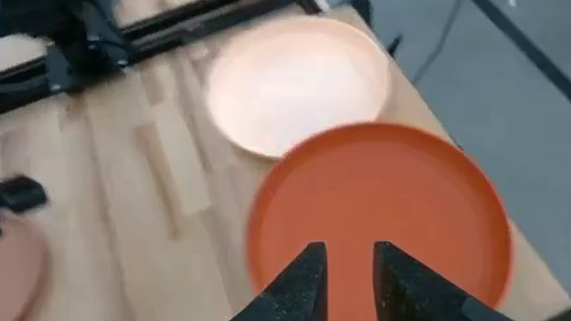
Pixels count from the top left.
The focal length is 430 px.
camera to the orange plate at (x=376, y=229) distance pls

32.3 centimetres or so.

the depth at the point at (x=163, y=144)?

The depth is 63.6 centimetres.

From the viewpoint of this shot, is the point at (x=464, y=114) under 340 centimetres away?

Yes

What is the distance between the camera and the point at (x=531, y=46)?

Around 181.7 centimetres.

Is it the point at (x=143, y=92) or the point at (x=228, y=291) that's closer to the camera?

That's the point at (x=228, y=291).

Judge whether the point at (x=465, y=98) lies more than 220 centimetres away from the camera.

No

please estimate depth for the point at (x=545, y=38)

182.9 centimetres or so.

